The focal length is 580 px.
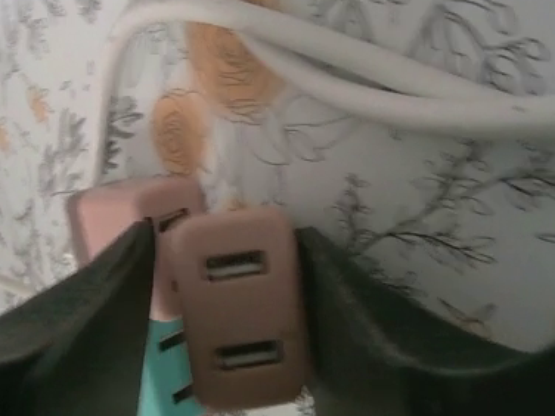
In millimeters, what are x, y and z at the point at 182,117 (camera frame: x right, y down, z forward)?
(-30, -28, 177)

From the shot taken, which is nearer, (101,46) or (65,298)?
(65,298)

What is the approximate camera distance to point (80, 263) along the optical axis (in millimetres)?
193

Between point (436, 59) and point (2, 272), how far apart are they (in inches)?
12.58

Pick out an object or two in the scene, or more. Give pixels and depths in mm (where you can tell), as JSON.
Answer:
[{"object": "brown plug", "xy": [238, 307], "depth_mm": 126}, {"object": "cord", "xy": [467, 108]}]

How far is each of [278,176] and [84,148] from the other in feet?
0.357

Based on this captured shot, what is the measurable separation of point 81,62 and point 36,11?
4.0cm

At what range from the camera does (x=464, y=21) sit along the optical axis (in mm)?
108

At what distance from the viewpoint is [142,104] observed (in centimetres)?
19.0

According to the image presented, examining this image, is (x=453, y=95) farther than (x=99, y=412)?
Yes

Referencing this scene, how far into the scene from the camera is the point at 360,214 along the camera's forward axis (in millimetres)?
138

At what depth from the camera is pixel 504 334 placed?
12.1 centimetres

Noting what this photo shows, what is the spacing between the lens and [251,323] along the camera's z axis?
4.98 inches

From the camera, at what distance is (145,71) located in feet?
0.604

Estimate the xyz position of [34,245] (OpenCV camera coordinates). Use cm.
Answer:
(-12.8, 2.0, 29.8)

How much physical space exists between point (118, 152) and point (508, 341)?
14.5 centimetres

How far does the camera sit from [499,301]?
0.120 meters
